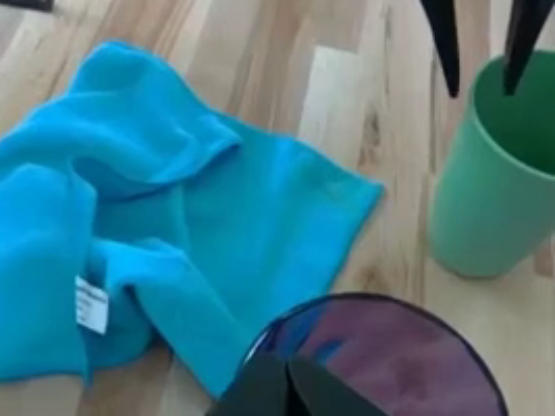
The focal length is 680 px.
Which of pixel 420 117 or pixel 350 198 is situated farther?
pixel 420 117

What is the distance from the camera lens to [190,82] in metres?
0.497

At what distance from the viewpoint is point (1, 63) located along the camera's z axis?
1.596ft

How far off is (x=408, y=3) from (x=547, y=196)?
28.1 cm

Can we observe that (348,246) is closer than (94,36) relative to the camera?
Yes

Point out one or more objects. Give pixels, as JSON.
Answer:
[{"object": "tumbler", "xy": [395, 392]}]

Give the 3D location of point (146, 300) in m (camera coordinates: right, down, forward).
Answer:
(-0.067, 0.047, 0.338)

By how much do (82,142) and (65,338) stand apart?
127 mm

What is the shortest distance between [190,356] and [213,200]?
0.367 ft

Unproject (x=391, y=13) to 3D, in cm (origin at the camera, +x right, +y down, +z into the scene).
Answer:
(9.0, -15.4, 56.1)

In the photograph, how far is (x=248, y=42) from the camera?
0.525 metres

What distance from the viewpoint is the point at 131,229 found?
0.400 m

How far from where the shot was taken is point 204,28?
52.9 centimetres

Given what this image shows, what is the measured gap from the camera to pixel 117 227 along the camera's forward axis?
0.399m

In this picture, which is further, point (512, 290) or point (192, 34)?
point (192, 34)

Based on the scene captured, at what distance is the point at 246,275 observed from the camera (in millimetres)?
406

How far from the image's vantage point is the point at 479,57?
1.786 ft

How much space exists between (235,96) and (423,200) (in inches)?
5.96
